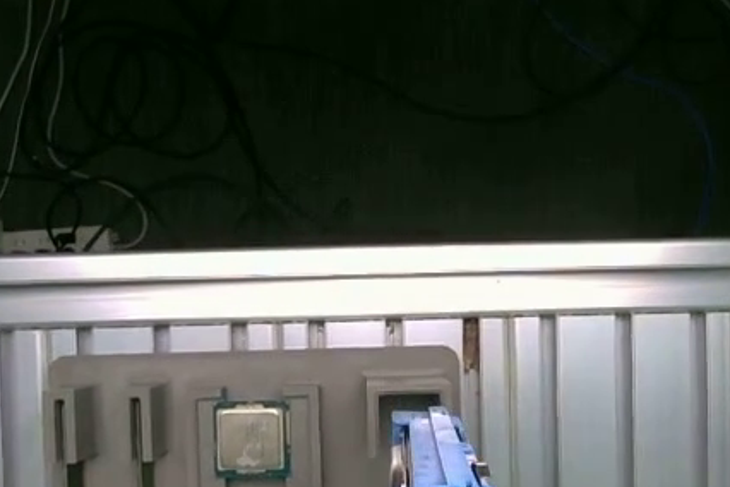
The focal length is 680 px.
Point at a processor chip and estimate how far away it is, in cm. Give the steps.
Position in the image: (252, 431)
Edge pixels: (251, 403), (251, 475)
Size in the image = 475 - 403 = 72 px
Actual size: about 3.5 cm
Distance from the camera = focal length * actual size / size in the image = 680 * 3.5 / 72 = 33.1 cm
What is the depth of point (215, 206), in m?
1.17
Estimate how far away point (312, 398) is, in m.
0.34
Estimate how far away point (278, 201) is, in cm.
116.9
